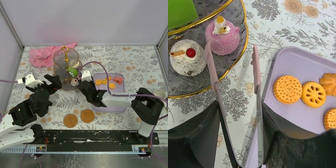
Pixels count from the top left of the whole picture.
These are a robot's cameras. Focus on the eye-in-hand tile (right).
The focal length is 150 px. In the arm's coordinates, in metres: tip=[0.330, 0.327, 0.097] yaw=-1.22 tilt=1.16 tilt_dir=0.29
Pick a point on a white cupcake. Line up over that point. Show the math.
White cupcake: pixel (185, 61)
Spot straight below the gripper: (231, 113)
Error right in the image ≈ -0.069 m
Error up in the image ≈ 0.069 m
Image right, in the arm's axes = (cos(yaw), sin(yaw)) = (cos(-1.22), sin(-1.22)) = (0.344, -0.939)
Image up, in the arm's axes = (-sin(yaw), cos(yaw)) = (0.939, 0.344)
Move = error right × image right + error up × image up = -0.069 × (0.344, -0.939) + 0.069 × (0.939, 0.344) = (0.041, 0.089) m
Goal = tip + move = (0.330, 0.327) + (0.041, 0.089) = (0.371, 0.416) m
Length of the move = √(0.041² + 0.089²) = 0.098 m
Lined up to begin with (within 0.02 m)? 0.098 ≥ 0.02, so no
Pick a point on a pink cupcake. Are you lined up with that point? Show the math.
Pink cupcake: pixel (222, 32)
Spot straight below the gripper: (231, 113)
Error right in the image ≈ -0.018 m
Error up in the image ≈ 0.110 m
Image right, in the arm's axes = (cos(yaw), sin(yaw)) = (cos(-1.22), sin(-1.22)) = (0.344, -0.939)
Image up, in the arm's axes = (-sin(yaw), cos(yaw)) = (0.939, 0.344)
Move = error right × image right + error up × image up = -0.018 × (0.344, -0.939) + 0.110 × (0.939, 0.344) = (0.097, 0.055) m
Goal = tip + move = (0.330, 0.327) + (0.097, 0.055) = (0.427, 0.382) m
Length of the move = √(0.097² + 0.055²) = 0.112 m
Lined up (within 0.02 m)? 0.112 ≥ 0.02, so no
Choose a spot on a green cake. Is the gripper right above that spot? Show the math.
Green cake: pixel (171, 11)
Spot straight below the gripper: (231, 113)
Error right in the image ≈ -0.056 m
Error up in the image ≈ 0.059 m
Image right, in the arm's axes = (cos(yaw), sin(yaw)) = (cos(-1.22), sin(-1.22)) = (0.344, -0.939)
Image up, in the arm's axes = (-sin(yaw), cos(yaw)) = (0.939, 0.344)
Move = error right × image right + error up × image up = -0.056 × (0.344, -0.939) + 0.059 × (0.939, 0.344) = (0.036, 0.073) m
Goal = tip + move = (0.330, 0.327) + (0.036, 0.073) = (0.366, 0.400) m
Length of the move = √(0.036² + 0.073²) = 0.081 m
Lined up (within 0.02 m)? 0.081 ≥ 0.02, so no
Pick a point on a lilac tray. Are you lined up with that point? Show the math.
Lilac tray: pixel (306, 120)
Spot straight below the gripper: (231, 113)
Error right in the image ≈ 0.124 m
Error up in the image ≈ -0.010 m
Image right, in the arm's axes = (cos(yaw), sin(yaw)) = (cos(-1.22), sin(-1.22)) = (0.344, -0.939)
Image up, in the arm's axes = (-sin(yaw), cos(yaw)) = (0.939, 0.344)
Move = error right × image right + error up × image up = 0.124 × (0.344, -0.939) + (-0.010) × (0.939, 0.344) = (0.033, -0.120) m
Goal = tip + move = (0.330, 0.327) + (0.033, -0.120) = (0.363, 0.207) m
Length of the move = √(0.033² + (-0.120)²) = 0.124 m
Lined up (within 0.02 m)? 0.124 ≥ 0.02, so no
